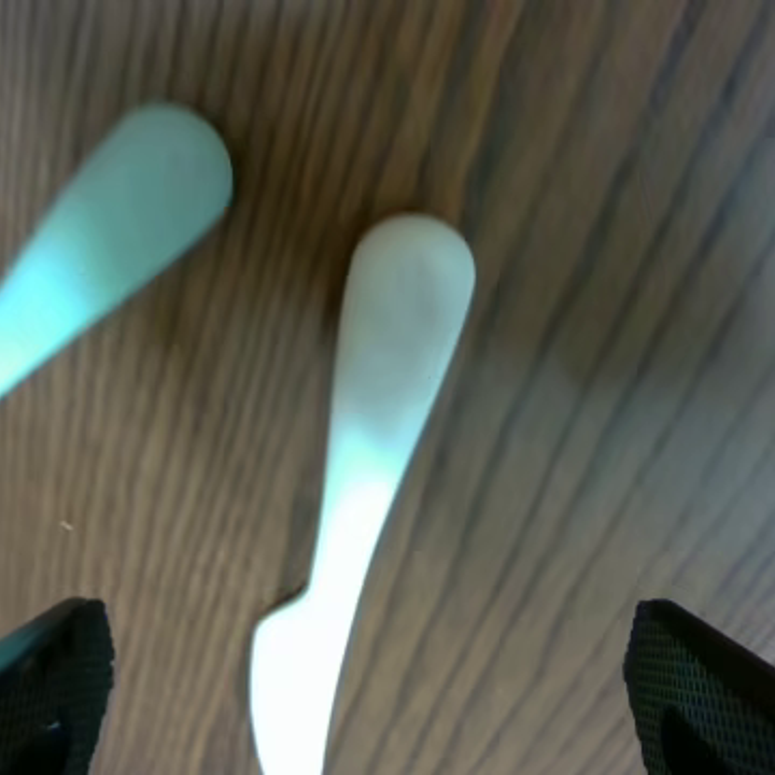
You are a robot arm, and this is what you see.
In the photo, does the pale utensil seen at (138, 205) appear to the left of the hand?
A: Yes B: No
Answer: A
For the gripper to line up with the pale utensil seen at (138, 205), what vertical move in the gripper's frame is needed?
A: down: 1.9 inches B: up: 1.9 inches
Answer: B
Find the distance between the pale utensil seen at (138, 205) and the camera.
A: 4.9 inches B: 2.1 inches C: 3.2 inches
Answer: A
